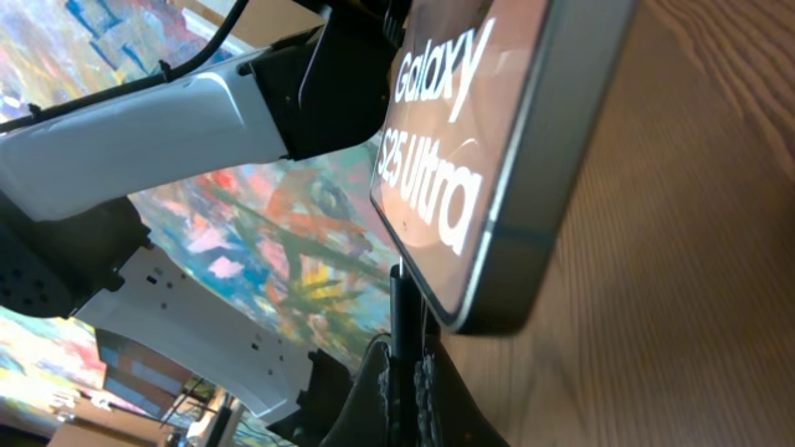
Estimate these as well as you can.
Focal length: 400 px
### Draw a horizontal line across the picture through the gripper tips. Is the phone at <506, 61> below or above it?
The phone at <506, 61> appears above the gripper tips in the picture.

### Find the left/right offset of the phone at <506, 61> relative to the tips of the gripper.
That's 1.3 centimetres to the right.

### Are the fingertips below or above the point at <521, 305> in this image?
In the image, the fingertips are below the point at <521, 305>.

